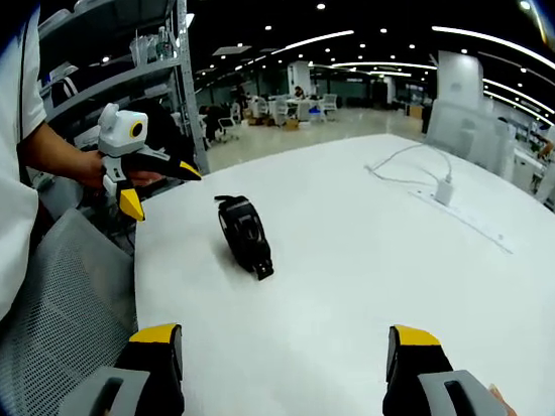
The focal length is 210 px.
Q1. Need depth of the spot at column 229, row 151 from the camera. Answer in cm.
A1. 307.0 cm

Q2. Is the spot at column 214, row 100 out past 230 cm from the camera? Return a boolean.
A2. True

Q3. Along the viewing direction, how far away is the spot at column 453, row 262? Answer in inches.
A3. 9.5 in

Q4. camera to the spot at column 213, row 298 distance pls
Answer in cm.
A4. 24.0 cm

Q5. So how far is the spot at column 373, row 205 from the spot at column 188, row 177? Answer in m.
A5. 0.341 m

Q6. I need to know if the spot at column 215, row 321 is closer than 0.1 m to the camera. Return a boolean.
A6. False

